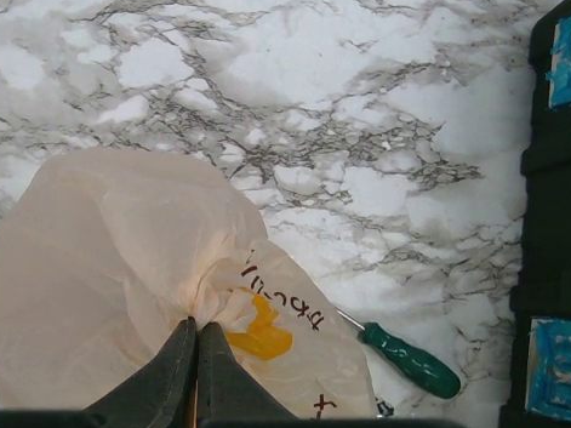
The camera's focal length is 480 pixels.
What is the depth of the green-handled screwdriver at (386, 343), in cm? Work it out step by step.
Real size: about 11.3 cm
Opposite edges: (336, 307), (456, 393)
Size in pixels = sqrt((456 - 336)^2 + (393 - 307)^2) = 148 px
Depth = focal length * real size / size in pixels = 480 * 11.3 / 148 = 36.6 cm
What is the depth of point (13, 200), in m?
0.354
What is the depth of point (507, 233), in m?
0.406
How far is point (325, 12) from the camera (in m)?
0.395
